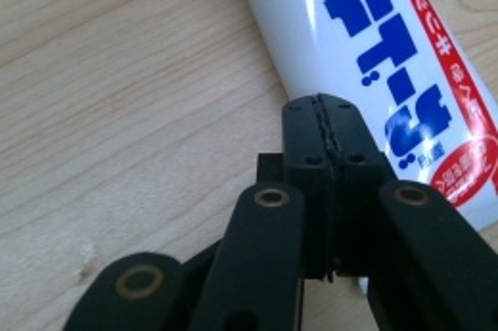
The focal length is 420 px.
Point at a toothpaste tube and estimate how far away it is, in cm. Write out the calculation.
Pixel: (361, 43)
Edges: (287, 90), (427, 0)
Apparent size = √((427 - 287)² + (90 - 0)²) = 166 px
Real size ≈ 4.5 cm
Distance = focal length · real size / apparent size = 420 · 4.5 / 166 = 11.4 cm
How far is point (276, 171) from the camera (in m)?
0.087
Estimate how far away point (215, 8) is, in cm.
13.6
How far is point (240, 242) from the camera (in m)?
0.061
